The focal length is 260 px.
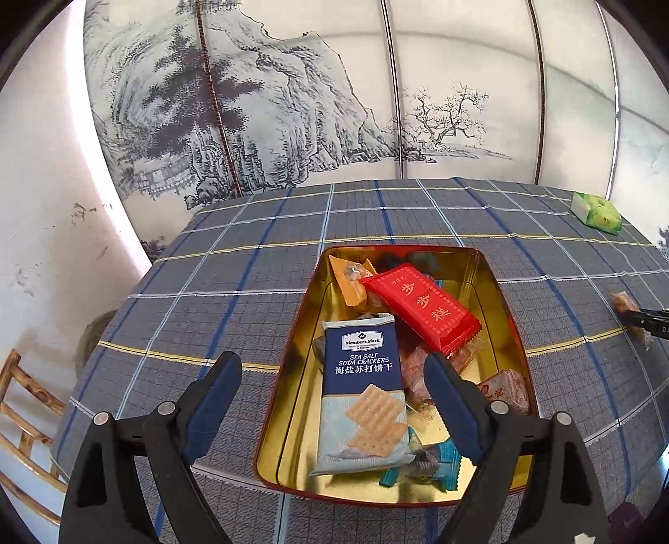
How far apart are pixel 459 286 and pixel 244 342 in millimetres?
248

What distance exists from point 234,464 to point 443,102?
854 mm

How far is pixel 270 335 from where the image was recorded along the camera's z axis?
0.853 feet

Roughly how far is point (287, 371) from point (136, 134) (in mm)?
883

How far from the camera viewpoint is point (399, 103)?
1.860ft

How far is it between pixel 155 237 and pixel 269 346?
0.853m

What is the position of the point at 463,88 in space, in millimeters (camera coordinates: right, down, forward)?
(368, -555, 500)

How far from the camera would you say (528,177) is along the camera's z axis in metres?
0.625

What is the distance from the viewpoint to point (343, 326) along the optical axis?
7.89 inches

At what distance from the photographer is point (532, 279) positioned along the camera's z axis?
266 millimetres

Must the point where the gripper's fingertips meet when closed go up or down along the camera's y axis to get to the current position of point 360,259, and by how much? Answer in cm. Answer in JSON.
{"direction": "up", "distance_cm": 6.3}

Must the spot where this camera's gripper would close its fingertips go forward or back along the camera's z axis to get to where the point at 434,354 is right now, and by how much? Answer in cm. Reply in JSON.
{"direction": "back", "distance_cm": 3.1}

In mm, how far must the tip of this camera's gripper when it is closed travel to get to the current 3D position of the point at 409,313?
100

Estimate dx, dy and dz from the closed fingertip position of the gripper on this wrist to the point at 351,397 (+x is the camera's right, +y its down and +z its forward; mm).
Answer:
(12, 37, 23)

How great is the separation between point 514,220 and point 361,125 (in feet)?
1.545

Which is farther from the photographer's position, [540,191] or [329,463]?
[540,191]

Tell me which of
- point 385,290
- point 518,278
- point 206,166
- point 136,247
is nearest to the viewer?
point 385,290

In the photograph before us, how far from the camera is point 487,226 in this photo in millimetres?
378

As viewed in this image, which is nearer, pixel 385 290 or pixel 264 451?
pixel 264 451

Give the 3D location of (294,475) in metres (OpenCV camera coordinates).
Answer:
(-0.029, 0.139, 0.150)

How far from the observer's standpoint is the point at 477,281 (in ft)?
0.826

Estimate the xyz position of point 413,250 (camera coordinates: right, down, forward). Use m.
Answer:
(0.086, -0.037, 0.267)

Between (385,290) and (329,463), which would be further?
(385,290)

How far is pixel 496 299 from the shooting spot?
0.669ft

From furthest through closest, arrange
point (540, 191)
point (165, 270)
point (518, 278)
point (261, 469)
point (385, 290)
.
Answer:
point (540, 191) → point (165, 270) → point (518, 278) → point (385, 290) → point (261, 469)

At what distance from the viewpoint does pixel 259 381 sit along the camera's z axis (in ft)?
0.719

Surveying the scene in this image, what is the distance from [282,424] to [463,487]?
141 millimetres
